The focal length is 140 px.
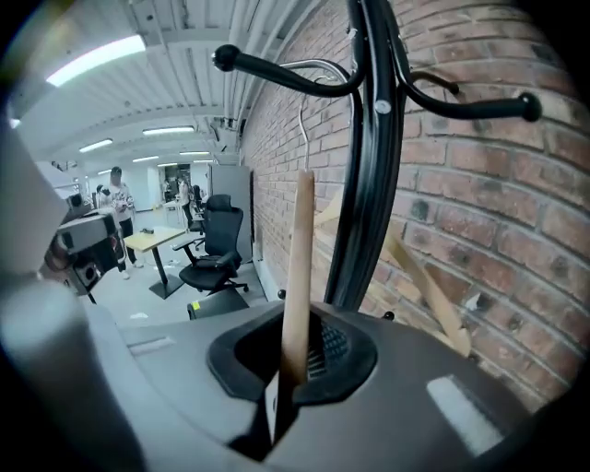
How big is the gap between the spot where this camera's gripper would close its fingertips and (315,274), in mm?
524

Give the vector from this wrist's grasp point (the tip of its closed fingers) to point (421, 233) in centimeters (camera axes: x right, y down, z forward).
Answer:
(25.6, -5.4, 11.8)

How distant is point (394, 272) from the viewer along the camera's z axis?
286mm

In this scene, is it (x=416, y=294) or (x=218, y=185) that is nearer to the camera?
(x=416, y=294)

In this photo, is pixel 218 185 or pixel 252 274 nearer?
pixel 218 185

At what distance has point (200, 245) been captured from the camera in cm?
246.5

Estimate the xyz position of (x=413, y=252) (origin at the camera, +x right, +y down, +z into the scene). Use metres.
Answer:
(0.244, 0.038, 0.243)

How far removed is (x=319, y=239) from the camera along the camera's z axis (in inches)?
21.99

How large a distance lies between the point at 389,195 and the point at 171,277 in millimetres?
2592

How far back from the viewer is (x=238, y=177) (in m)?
1.666

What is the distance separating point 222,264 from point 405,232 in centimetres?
122.8

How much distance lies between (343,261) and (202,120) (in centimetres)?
415.9

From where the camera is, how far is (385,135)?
0.274ft

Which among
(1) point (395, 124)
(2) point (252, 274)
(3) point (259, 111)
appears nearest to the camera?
(1) point (395, 124)

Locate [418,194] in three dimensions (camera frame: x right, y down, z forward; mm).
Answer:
(241, -78, 220)

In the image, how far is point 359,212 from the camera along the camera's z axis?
0.119 meters

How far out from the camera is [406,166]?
232 mm

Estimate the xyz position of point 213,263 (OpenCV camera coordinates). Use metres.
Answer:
(-0.793, 0.276, 1.192)

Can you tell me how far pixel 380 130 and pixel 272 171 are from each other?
1041 millimetres

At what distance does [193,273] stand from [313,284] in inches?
46.33

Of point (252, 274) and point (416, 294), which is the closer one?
point (416, 294)

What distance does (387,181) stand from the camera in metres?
0.098

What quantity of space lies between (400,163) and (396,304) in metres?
0.327

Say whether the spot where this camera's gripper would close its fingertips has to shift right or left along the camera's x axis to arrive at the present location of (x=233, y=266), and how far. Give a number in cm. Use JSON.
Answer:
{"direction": "left", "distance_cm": 59.2}

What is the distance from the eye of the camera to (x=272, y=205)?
108.2 cm

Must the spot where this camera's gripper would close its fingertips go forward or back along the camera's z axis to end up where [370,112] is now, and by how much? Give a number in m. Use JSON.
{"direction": "back", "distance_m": 0.021}

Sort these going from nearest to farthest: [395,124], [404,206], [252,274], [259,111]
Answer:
[395,124] < [404,206] < [259,111] < [252,274]
